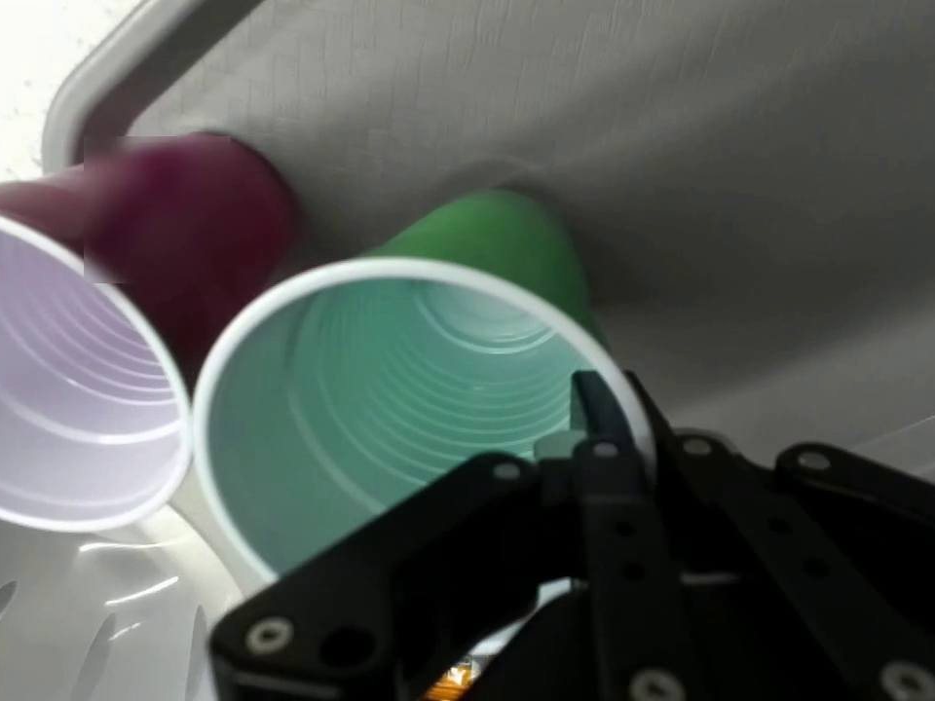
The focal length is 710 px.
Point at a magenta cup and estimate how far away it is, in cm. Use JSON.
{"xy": [51, 290], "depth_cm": 21.3}
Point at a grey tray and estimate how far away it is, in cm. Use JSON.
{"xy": [808, 159], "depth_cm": 23.5}
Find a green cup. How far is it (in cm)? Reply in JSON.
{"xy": [392, 366], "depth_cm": 22.5}
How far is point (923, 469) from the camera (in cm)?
28.9
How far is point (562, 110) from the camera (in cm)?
23.6
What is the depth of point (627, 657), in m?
0.074
